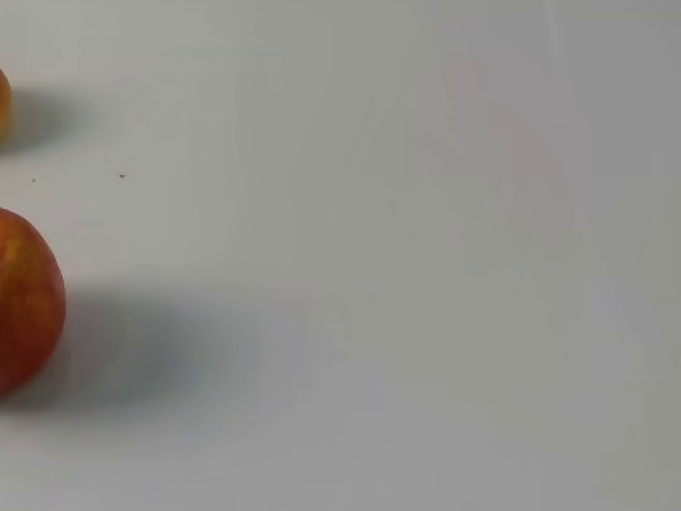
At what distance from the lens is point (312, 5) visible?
2.005ft

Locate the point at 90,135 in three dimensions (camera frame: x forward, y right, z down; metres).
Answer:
(0.535, -0.138, -0.066)

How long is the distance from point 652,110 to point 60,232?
32.8cm

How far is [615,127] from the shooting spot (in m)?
0.545

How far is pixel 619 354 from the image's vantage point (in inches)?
17.62

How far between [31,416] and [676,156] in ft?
1.155

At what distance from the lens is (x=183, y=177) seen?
51.4cm

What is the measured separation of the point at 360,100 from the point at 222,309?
0.164 meters

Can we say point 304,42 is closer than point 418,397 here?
No

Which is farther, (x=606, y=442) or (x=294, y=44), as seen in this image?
(x=294, y=44)

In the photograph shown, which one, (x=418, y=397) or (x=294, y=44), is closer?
(x=418, y=397)

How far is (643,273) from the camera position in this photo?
1.570ft

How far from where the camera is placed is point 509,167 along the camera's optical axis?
52.4cm

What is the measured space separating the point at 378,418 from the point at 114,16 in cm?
32.5

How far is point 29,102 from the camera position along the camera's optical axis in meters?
0.552

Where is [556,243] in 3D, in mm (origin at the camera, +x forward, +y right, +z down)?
(489, 106, -6)

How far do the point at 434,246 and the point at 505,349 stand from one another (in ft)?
0.221

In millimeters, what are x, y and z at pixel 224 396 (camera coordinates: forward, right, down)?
(429, -51, 62)

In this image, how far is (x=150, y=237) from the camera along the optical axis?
1.599 ft

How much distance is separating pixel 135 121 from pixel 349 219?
139mm

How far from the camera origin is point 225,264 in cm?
47.7
